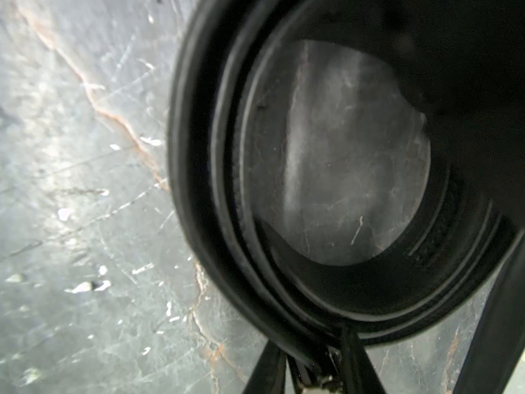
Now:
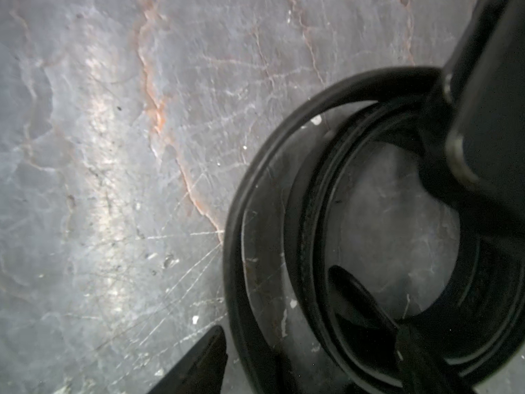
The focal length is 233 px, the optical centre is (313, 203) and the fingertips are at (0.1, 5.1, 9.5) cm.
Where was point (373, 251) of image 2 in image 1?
[327, 158]
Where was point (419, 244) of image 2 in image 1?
[383, 159]
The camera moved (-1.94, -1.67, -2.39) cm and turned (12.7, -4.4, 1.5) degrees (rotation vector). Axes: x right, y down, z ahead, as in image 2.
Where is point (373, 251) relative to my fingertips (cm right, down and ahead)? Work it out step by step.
Same point in image 1: (327, 158)
Lens distortion: small, but non-square pixels can throw off triangulation
Depth by eye ≈ 13.9 cm
Right of the camera ≈ 3.6 cm
Down from the camera ≈ 2.6 cm
Offset = (right, down, depth) - fingertips = (3.6, 2.6, 13.9) - (0.1, 5.1, 9.5) = (3.5, -2.5, 4.4) cm
Between the fingers? no
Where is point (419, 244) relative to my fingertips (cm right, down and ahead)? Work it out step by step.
Same point in image 1: (383, 159)
Lens distortion: small, but non-square pixels can throw off triangulation
Depth by eye ≈ 14.3 cm
Right of the camera ≈ 6.5 cm
Down from the camera ≈ 2.3 cm
Offset = (right, down, depth) - fingertips = (6.5, 2.3, 14.3) - (0.1, 5.1, 9.5) = (6.4, -2.8, 4.8) cm
Between the fingers? no
